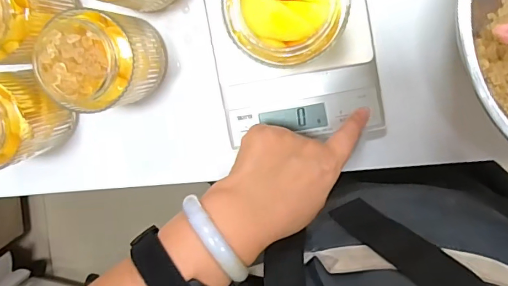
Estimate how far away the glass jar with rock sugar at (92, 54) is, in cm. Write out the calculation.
Endpoints: (32, 60), (168, 60)
Actual span ~ 12.2 cm
Span in the image = 168 - 32 = 136 px
Focal length ~ 420 px
Distance = focal length * actual span / span in the image = 420 * 12.2 / 136 = 37.7 cm
